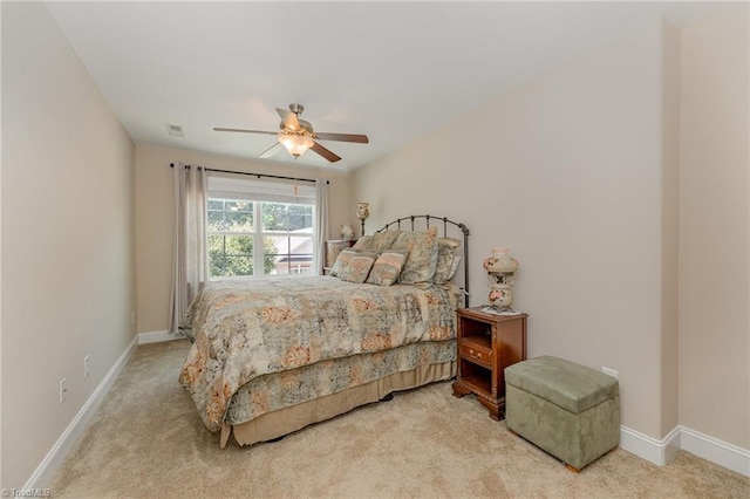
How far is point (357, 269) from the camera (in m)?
3.127
